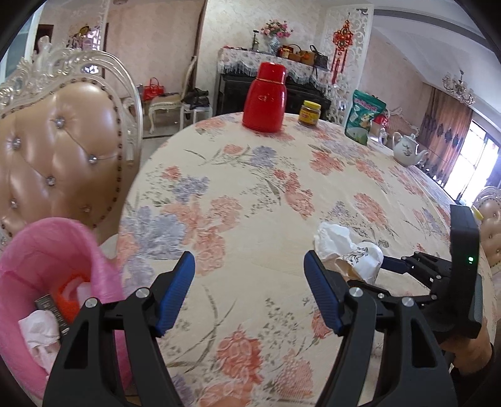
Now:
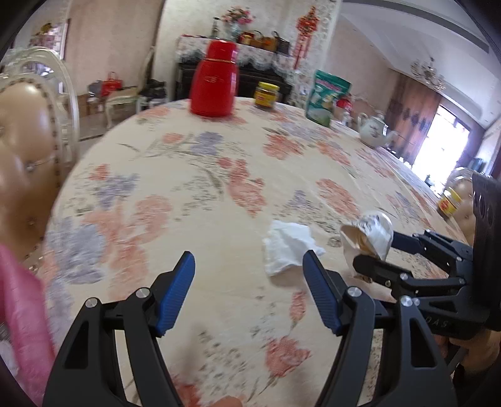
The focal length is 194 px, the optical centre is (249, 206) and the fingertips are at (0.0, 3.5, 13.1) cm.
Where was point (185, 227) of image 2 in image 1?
[254, 222]
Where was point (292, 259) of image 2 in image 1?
[335, 250]
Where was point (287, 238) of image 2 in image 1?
[332, 234]
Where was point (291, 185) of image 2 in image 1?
[334, 196]
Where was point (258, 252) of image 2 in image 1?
[310, 244]
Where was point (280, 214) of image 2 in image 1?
[325, 219]
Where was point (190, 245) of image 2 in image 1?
[258, 236]
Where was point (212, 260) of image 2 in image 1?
[275, 248]
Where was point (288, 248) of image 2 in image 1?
[333, 242]
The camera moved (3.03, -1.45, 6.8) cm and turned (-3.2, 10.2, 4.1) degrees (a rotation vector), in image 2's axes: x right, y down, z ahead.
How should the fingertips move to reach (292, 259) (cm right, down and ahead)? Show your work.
Same point in image 1: (335, 250)
Lens distortion: too large to triangulate
Depth by eye ≈ 17.8 cm
Right of the camera ≈ 4.2 cm
Down from the camera ≈ 5.1 cm
From the fingertips = (right, down, depth) - fingertips = (4.2, 5.1, 17.8) - (0.0, 3.5, 13.1) = (4.2, 1.6, 4.7) cm
Between the fingers? no
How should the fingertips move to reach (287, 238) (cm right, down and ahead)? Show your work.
Same point in image 1: (332, 234)
Lens distortion: too large to triangulate
Depth by eye ≈ 18.9 cm
Right of the camera = (x - centre x) · depth / focal length = (287 - 249) · 18.9 / 194 = 3.7 cm
Down from the camera = (y - centre y) · depth / focal length = (238 - 206) · 18.9 / 194 = 3.1 cm
From the fingertips = (right, down, depth) - fingertips = (3.7, 3.1, 18.9) - (0.0, 3.5, 13.1) = (3.7, -0.4, 5.8) cm
Between the fingers? no
